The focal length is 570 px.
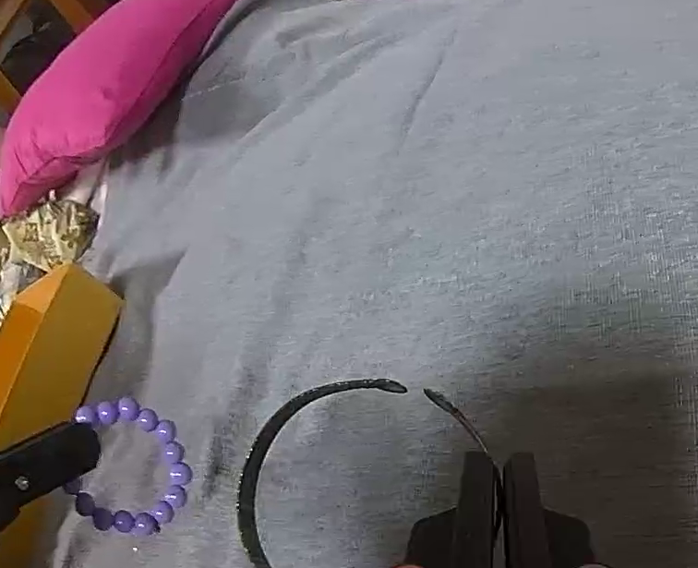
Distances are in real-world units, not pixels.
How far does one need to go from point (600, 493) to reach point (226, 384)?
0.204m

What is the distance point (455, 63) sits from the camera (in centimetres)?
38.2

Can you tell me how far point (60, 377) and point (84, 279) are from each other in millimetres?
81

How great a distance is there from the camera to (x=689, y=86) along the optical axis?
231 mm

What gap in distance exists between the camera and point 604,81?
0.270m

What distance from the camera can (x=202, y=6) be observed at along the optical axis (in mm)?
651

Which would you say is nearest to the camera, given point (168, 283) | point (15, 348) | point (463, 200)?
point (463, 200)

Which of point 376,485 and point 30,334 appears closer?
point 376,485

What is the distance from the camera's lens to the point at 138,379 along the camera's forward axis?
37.7cm

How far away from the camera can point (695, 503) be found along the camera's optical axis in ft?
0.418

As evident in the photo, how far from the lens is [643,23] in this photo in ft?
0.949

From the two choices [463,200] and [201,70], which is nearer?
[463,200]

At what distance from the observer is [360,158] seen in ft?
1.194

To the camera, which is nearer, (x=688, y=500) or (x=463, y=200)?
(x=688, y=500)

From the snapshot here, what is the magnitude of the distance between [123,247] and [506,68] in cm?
43.5

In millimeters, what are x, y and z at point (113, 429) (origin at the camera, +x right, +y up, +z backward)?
(-168, -95, -362)

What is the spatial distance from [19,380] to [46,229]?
18.10 inches

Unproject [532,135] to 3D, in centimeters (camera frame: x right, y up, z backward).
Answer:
(9.1, 7.7, -27.3)

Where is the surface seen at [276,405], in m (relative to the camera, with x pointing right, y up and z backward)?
(-0.035, -0.055, -0.259)

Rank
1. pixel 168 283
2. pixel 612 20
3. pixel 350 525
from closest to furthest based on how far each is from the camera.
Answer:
pixel 350 525 → pixel 612 20 → pixel 168 283

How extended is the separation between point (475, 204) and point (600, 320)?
0.098 m

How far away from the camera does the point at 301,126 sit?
1.568ft
